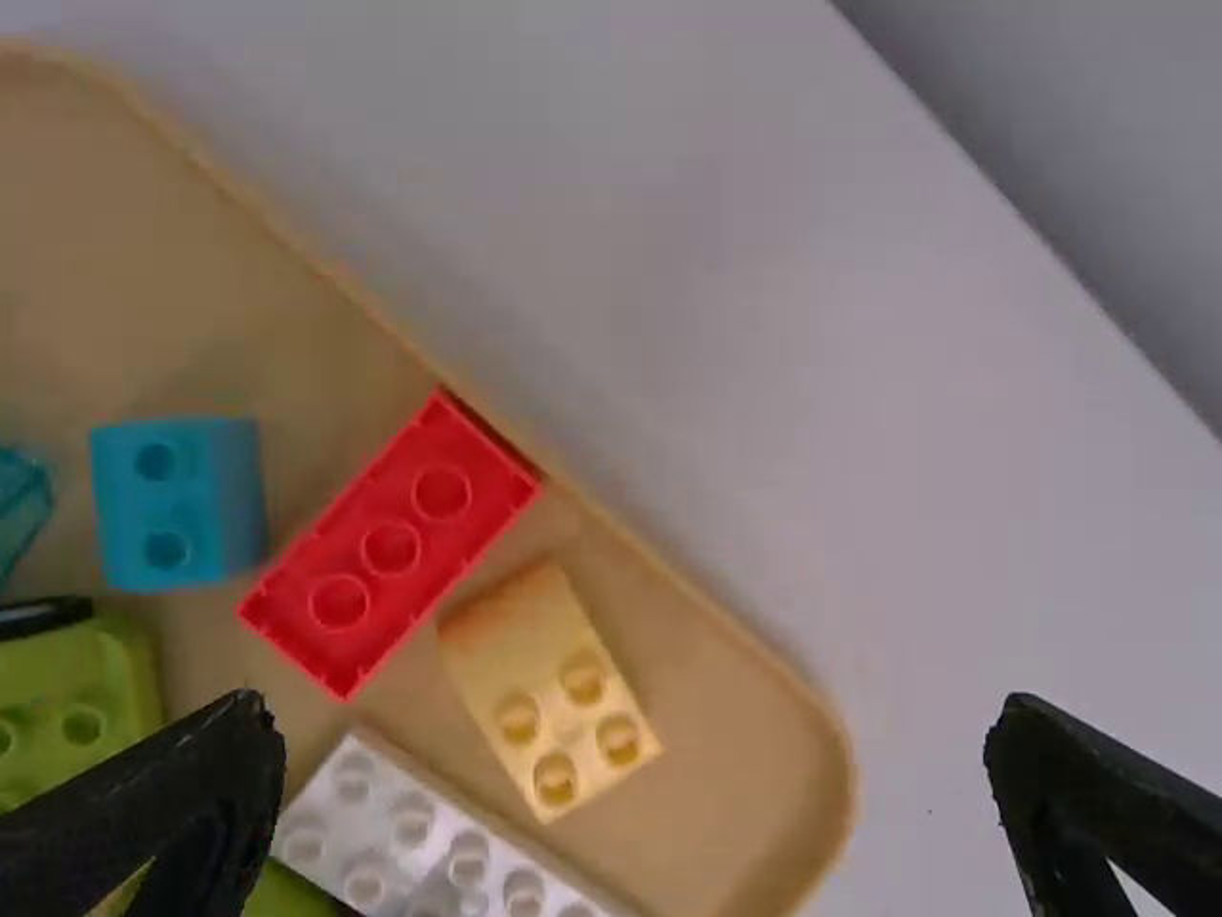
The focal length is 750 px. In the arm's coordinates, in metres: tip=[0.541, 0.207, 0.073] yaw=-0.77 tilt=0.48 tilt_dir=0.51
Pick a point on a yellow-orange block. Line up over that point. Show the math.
Yellow-orange block: pixel (550, 694)
Spot straight below the gripper: (580, 616)
Error right in the picture ≈ -0.007 m
Error up in the picture ≈ -0.018 m
Picture right, in the arm's axes = (cos(yaw), sin(yaw)) = (cos(-0.77), sin(-0.77)) = (0.718, -0.696)
Picture up, in the arm's axes = (-sin(yaw), cos(yaw)) = (0.696, 0.718)
Move = error right · picture right + error up · picture up = -0.007 · (0.718, -0.696) + (-0.018) · (0.696, 0.718) = (-0.018, -0.008) m
New position = tip + move = (0.541, 0.207) + (-0.018, -0.008) = (0.523, 0.199) m
Length of the move = √((-0.018)² + (-0.008)²) = 0.01970 m
Lined up already (within 0.02 m)? 0.01970 < 0.02, so yes
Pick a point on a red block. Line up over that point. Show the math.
Red block: pixel (392, 545)
Spot straight below the gripper: (580, 616)
Error right in the picture ≈ -0.042 m
Error up in the picture ≈ 0.016 m
Picture right, in the arm's axes = (cos(yaw), sin(yaw)) = (cos(-0.77), sin(-0.77)) = (0.718, -0.696)
Picture up, in the arm's axes = (-sin(yaw), cos(yaw)) = (0.696, 0.718)
Move = error right · picture right + error up · picture up = -0.042 · (0.718, -0.696) + 0.016 · (0.696, 0.718) = (-0.019, 0.041) m
New position = tip + move = (0.541, 0.207) + (-0.019, 0.041) = (0.522, 0.248) m
Length of the move = √((-0.019)² + 0.041²) = 0.045 m
Lined up already (within 0.02 m)? 0.045 ≥ 0.02, so no
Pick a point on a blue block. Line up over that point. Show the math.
Blue block: pixel (178, 501)
Spot straight below the gripper: (580, 616)
Error right in the picture ≈ -0.080 m
Error up in the picture ≈ 0.028 m
Picture right, in the arm's axes = (cos(yaw), sin(yaw)) = (cos(-0.77), sin(-0.77)) = (0.718, -0.696)
Picture up, in the arm's axes = (-sin(yaw), cos(yaw)) = (0.696, 0.718)
Move = error right · picture right + error up · picture up = -0.080 · (0.718, -0.696) + 0.028 · (0.696, 0.718) = (-0.038, 0.076) m
New position = tip + move = (0.541, 0.207) + (-0.038, 0.076) = (0.503, 0.283) m
Length of the move = √((-0.038)² + 0.076²) = 0.085 m
Lined up already (within 0.02 m)? 0.085 ≥ 0.02, so no
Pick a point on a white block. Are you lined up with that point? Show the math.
White block: pixel (430, 841)
Spot straight below the gripper: (580, 616)
Error right in the picture ≈ -0.035 m
Error up in the picture ≈ -0.053 m
Picture right, in the arm's axes = (cos(yaw), sin(yaw)) = (cos(-0.77), sin(-0.77)) = (0.718, -0.696)
Picture up, in the arm's axes = (-sin(yaw), cos(yaw)) = (0.696, 0.718)
Move = error right · picture right + error up · picture up = -0.035 · (0.718, -0.696) + (-0.053) · (0.696, 0.718) = (-0.062, -0.014) m
New position = tip + move = (0.541, 0.207) + (-0.062, -0.014) = (0.479, 0.193) m
Length of the move = √((-0.062)² + (-0.014)²) = 0.064 m
Lined up (within 0.02 m)? 0.064 ≥ 0.02, so no
